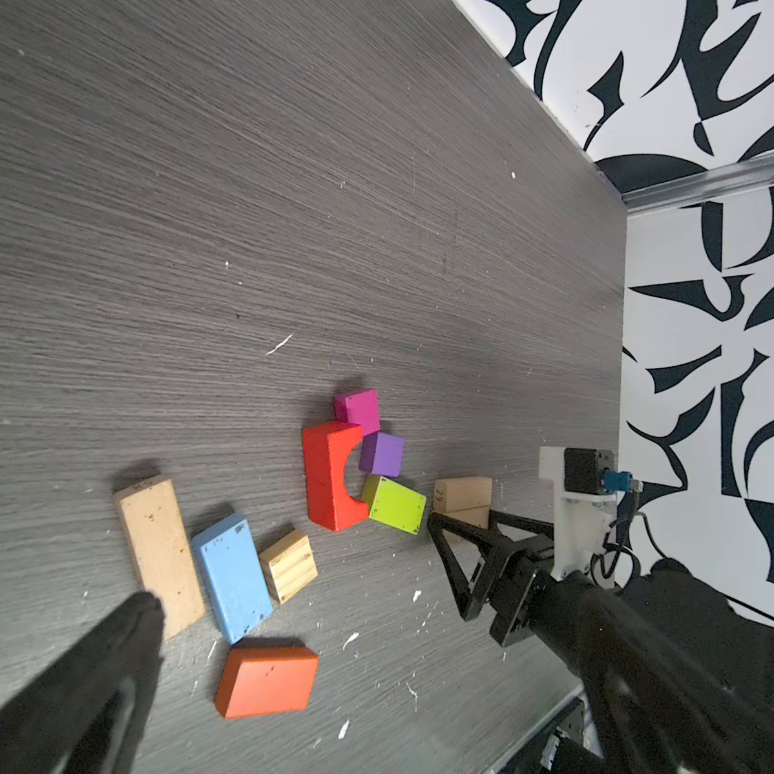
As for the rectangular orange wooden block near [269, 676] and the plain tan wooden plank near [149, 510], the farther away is the rectangular orange wooden block.
